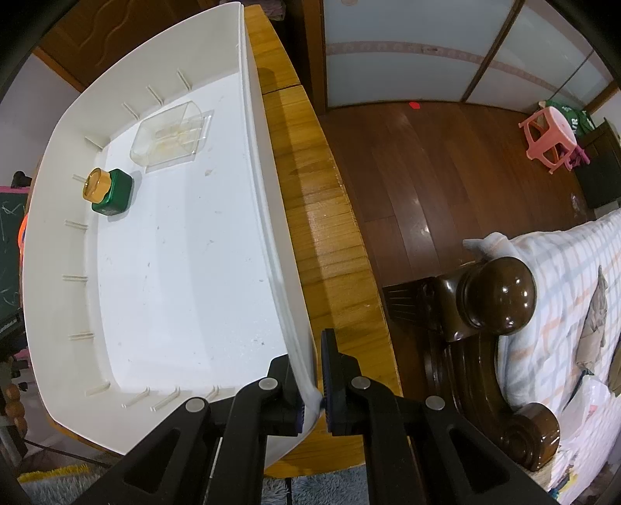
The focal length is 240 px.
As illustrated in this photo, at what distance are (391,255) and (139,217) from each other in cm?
75.7

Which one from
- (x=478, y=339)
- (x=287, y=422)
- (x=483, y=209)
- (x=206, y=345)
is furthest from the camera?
(x=483, y=209)

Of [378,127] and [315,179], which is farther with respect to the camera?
[378,127]

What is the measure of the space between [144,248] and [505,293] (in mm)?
400

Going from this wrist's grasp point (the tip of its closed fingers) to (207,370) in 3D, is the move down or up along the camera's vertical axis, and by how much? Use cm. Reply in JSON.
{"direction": "down", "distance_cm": 3.3}

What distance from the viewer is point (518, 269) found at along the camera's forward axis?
0.236 m

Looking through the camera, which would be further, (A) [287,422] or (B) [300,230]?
(B) [300,230]

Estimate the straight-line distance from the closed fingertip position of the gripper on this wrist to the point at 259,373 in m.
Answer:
0.052

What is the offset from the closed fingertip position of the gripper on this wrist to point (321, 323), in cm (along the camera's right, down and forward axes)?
(0.4, -0.6, 1.9)

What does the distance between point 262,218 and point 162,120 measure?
18.5cm

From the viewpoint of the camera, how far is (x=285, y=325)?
8.5 cm

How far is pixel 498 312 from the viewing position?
9.60 inches

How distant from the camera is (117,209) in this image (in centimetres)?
15.9

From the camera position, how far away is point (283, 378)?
89 millimetres

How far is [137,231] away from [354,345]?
0.650 feet

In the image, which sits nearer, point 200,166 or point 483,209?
point 200,166

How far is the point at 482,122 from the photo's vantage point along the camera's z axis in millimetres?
826

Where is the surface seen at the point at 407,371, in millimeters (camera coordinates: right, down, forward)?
(325, 338, 744)

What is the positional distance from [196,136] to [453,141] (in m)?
1.093

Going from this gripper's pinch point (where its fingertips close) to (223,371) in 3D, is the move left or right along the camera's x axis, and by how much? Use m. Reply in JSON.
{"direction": "left", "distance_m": 0.065}

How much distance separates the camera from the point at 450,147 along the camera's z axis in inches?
32.41

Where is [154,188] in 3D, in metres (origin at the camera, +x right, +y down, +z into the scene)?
(-0.141, -0.075, 0.167)

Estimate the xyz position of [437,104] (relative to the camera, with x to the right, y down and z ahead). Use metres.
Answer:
(0.610, -0.837, 0.845)

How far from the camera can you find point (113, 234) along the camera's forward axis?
0.168 m

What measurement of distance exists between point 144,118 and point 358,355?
32.2cm

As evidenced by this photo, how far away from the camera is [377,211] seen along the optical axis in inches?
32.04

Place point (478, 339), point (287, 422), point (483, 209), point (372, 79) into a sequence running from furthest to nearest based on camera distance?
point (483, 209) → point (372, 79) → point (478, 339) → point (287, 422)
